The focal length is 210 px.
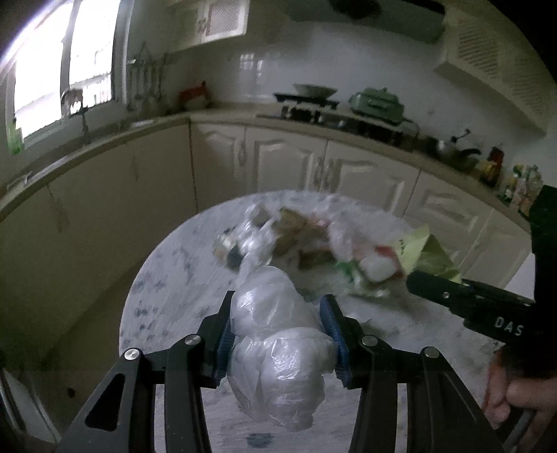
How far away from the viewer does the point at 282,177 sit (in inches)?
41.72

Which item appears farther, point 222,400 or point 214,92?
point 214,92

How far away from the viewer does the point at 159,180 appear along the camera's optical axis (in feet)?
3.541

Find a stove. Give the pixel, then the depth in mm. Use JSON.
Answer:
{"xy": [306, 101], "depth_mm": 901}

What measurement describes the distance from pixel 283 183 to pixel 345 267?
857 mm

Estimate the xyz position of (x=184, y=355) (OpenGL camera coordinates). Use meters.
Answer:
(-0.034, -0.041, -0.068)

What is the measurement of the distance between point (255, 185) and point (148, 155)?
2.012ft

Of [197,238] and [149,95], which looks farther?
[149,95]

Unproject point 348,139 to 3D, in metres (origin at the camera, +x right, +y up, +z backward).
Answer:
(0.286, 0.426, -0.812)

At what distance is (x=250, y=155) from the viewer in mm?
1062

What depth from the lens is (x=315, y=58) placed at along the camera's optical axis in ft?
3.527

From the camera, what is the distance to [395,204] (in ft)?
2.849

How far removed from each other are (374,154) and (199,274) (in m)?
0.818

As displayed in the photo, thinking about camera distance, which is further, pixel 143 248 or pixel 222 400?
pixel 143 248

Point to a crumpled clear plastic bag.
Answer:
[279,345]

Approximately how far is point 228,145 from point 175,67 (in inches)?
43.73

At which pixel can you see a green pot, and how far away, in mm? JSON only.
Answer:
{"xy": [376, 101], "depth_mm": 738}

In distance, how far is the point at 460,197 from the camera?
0.690 meters

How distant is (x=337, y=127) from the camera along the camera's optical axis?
88.1 cm

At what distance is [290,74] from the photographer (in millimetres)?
1213

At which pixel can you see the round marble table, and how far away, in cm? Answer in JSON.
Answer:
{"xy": [167, 286], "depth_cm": 26.8}
